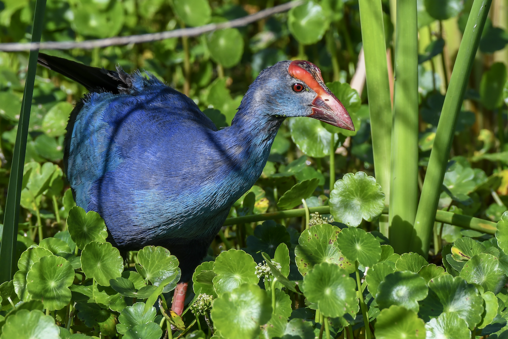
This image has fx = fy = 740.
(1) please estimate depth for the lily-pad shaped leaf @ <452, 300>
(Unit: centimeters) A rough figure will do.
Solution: 54 cm.
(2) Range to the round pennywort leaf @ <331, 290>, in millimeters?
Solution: 516 mm.
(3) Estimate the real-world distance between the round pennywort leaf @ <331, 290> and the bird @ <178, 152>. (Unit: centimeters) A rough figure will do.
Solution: 18 cm.
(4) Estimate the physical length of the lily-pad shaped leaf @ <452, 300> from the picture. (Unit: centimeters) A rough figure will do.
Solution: 4 cm.
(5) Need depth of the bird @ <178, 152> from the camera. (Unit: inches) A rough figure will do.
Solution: 24 in.
